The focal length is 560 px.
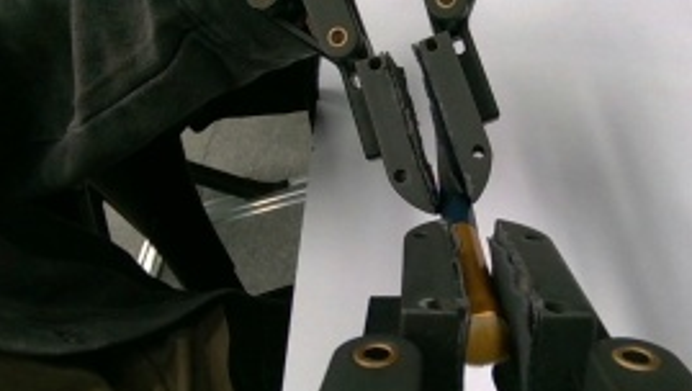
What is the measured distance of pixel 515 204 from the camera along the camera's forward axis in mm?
268

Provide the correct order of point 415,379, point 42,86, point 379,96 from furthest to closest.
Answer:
point 42,86
point 379,96
point 415,379

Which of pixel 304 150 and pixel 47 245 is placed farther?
pixel 304 150

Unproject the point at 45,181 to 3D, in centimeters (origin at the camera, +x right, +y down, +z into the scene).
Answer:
(-17.7, -0.8, 35.6)

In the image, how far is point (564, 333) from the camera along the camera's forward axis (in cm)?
7.1

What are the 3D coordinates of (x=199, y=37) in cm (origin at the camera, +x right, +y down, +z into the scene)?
(-6.9, -7.5, 28.2)

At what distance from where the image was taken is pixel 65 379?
0.34 metres

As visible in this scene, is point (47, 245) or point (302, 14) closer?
point (302, 14)

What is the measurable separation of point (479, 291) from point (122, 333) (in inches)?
13.24

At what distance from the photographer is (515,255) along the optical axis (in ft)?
0.29

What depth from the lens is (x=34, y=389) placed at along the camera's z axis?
0.32 m

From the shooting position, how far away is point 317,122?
0.39 meters

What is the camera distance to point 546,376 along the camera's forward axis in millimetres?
73

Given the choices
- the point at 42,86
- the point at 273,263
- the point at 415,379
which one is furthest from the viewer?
the point at 273,263

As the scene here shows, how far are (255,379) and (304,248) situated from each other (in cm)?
15.5

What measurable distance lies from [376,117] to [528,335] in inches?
3.05

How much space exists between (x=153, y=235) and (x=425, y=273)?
51.6 cm

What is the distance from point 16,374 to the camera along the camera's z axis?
1.048 feet

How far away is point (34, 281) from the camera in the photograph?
1.222 feet

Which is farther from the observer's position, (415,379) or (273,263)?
(273,263)

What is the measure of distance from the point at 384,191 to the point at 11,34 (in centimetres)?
20.1

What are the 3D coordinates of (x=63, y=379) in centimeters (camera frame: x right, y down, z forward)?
(-16.0, 10.6, 33.5)
